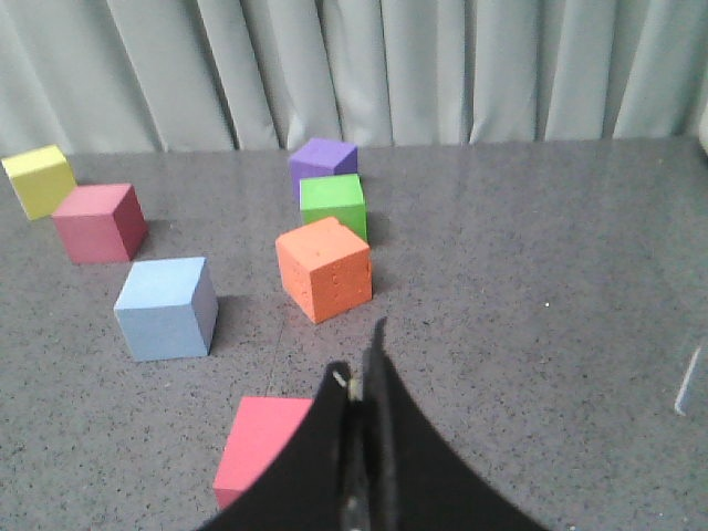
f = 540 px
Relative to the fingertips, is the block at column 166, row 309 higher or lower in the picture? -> higher
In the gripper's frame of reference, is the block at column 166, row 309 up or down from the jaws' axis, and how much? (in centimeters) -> down: 11.6
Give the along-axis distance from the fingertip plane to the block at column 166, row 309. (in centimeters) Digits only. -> 27.7
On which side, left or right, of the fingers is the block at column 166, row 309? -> left
